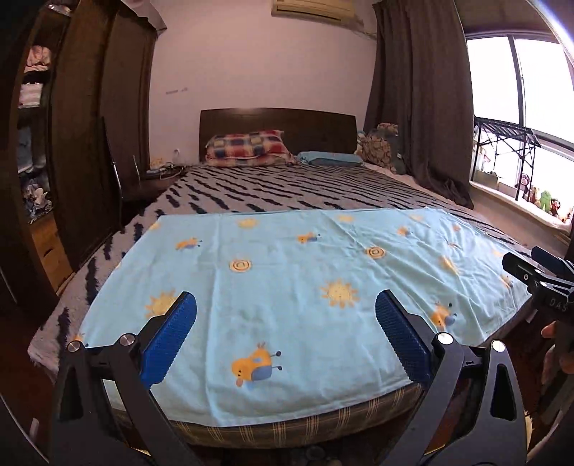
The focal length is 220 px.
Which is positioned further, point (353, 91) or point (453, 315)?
point (353, 91)

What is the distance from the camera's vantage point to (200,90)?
158.1 cm

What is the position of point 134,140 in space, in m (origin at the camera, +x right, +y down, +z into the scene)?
(-1.285, -0.757, 1.411)

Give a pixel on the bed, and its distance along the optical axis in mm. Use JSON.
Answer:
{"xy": [287, 201], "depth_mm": 790}

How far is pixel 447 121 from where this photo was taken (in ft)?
3.308

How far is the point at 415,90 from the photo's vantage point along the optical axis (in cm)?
118.8

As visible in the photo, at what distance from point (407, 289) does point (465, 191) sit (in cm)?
122.1

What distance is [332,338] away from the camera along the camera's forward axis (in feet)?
0.847

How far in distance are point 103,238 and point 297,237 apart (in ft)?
4.494

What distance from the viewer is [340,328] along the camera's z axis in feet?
0.896

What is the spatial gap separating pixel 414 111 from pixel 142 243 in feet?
5.790

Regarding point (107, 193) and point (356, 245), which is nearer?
point (356, 245)

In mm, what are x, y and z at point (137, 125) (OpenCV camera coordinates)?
(-1317, -922, 1447)

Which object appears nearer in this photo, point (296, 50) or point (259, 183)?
point (259, 183)

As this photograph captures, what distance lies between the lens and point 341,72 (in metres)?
1.715

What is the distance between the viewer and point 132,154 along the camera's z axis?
139.2 centimetres

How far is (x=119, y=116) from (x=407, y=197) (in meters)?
1.953

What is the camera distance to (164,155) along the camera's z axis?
1.743m
